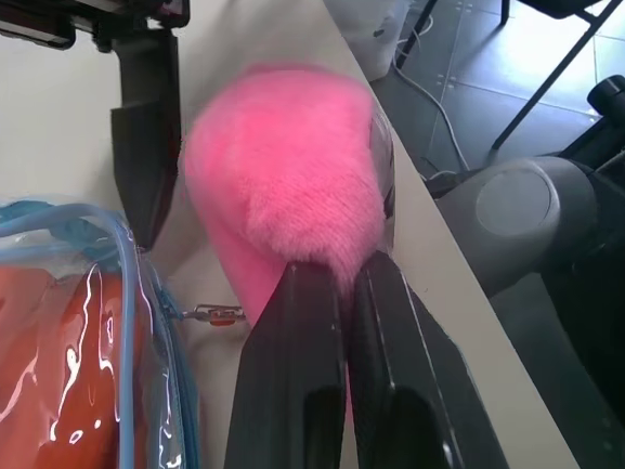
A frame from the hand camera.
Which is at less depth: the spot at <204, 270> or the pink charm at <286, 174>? That's the pink charm at <286, 174>.
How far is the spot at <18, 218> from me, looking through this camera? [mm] Approximately 160mm.
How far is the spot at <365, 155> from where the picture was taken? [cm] Somewhere near 9.3cm.
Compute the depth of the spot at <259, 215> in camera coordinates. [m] The spot at <259, 215> sits about 0.086m away.
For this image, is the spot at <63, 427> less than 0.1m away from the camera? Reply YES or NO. NO
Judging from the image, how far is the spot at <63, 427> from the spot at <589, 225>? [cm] I'd say 35.4cm.
